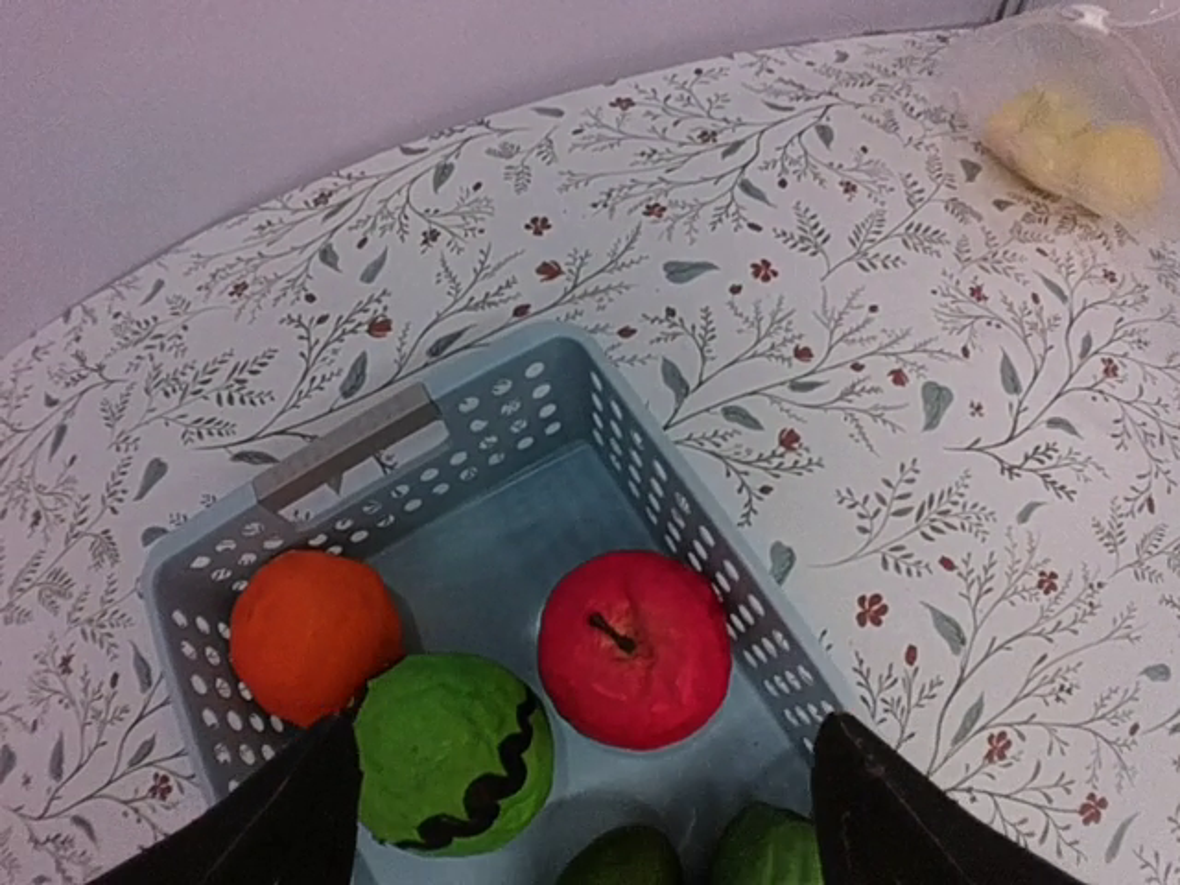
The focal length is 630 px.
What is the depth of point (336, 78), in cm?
37.7
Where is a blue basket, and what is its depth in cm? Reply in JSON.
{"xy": [546, 469], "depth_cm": 30.3}
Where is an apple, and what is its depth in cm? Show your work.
Pixel: (633, 644)
Edges: (539, 650), (729, 650)
Span in the image = 729 - 539 = 190 px
True span ≈ 6.6 cm
Depth = focal length × true span / span in the image = 630 × 6.6 / 190 = 21.9 cm
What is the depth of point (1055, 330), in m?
0.320
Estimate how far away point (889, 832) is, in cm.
6.5
